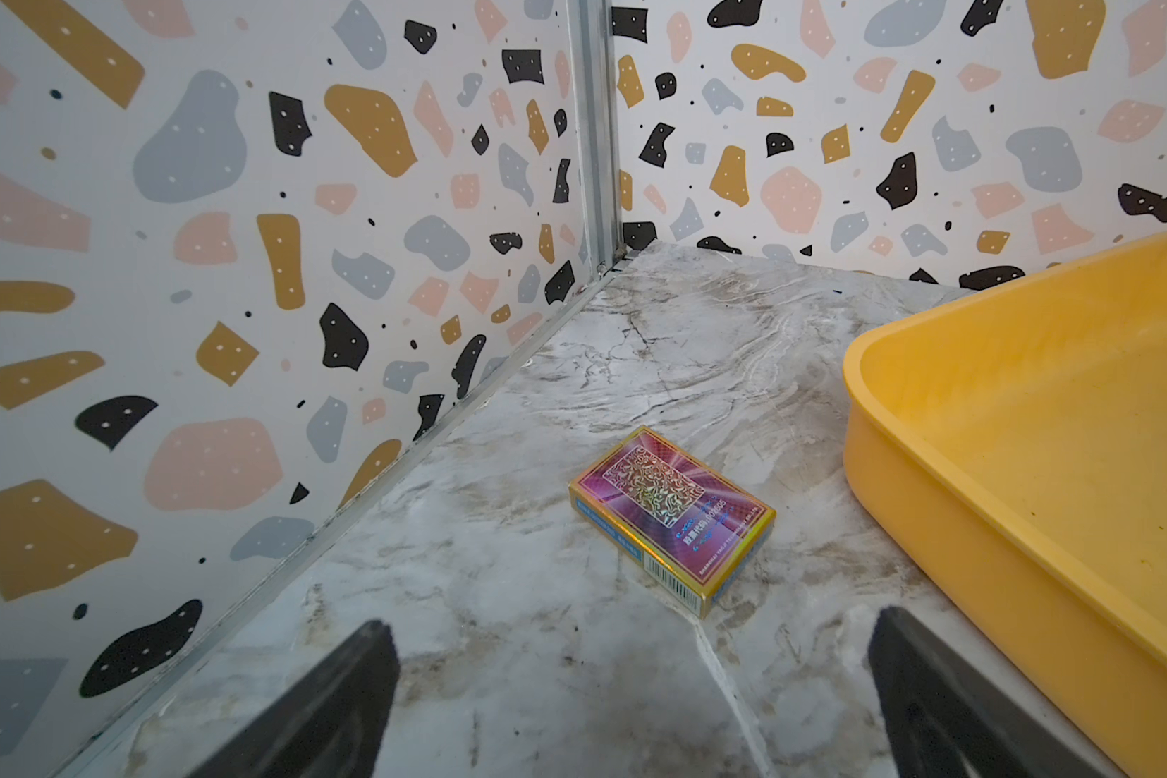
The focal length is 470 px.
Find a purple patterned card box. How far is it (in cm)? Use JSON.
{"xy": [670, 518], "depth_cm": 23.1}
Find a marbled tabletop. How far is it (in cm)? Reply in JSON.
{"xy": [617, 342], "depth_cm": 39.2}
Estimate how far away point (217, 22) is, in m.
0.220
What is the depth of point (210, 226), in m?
0.234
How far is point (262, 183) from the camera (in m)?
0.250
